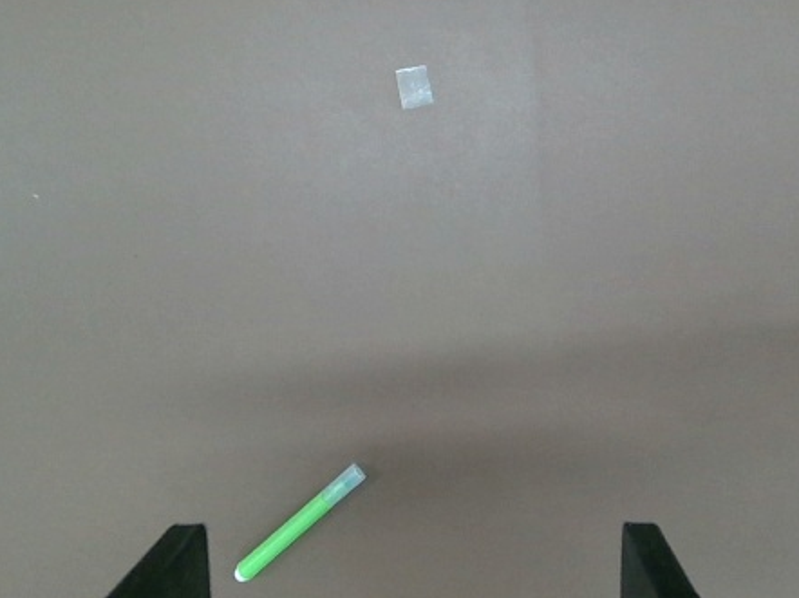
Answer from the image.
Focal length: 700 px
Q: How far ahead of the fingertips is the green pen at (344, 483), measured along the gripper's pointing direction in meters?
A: About 0.382m
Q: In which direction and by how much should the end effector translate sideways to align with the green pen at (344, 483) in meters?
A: 0.083m left
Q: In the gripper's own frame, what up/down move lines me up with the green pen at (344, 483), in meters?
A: 0.139m down
